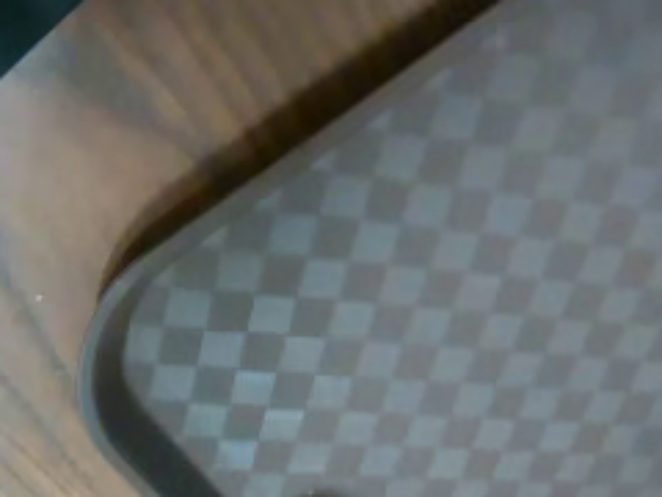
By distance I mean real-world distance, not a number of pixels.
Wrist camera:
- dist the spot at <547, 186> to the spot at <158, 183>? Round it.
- distance from the spot at <547, 186> to the spot at <158, 183> is roughly 11 cm
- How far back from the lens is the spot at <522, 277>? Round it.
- From where the picture was taken, the spot at <522, 277> is about 28 cm away.
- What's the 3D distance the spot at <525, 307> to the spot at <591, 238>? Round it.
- The 3D distance between the spot at <525, 307> and the spot at <591, 238> comes to 3 cm.
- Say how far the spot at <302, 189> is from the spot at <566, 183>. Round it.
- From the spot at <302, 189> to the spot at <566, 183> it is 8 cm.
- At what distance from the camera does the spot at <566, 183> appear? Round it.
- The camera is separated from the spot at <566, 183> by 27 cm.
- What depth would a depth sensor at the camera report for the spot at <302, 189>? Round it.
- The spot at <302, 189> sits 25 cm from the camera.
